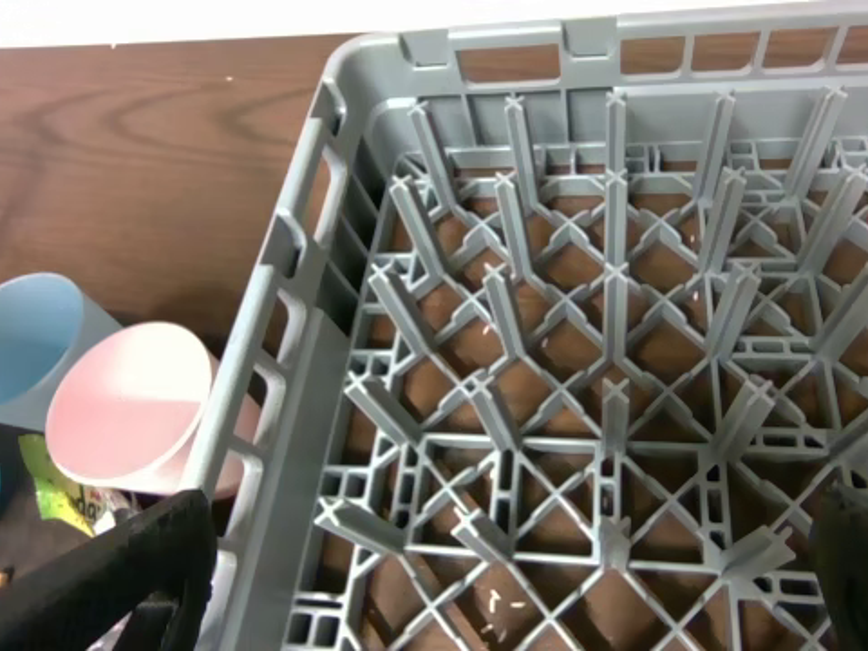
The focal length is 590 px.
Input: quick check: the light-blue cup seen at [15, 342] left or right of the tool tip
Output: Left.
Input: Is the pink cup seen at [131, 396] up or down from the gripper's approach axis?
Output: You'd move down.
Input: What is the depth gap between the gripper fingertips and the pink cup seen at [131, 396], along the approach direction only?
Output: Around 6.0 in forward.
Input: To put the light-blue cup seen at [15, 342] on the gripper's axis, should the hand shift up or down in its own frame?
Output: It's down in the gripper's frame.
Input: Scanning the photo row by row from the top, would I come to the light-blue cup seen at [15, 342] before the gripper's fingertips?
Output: Yes.
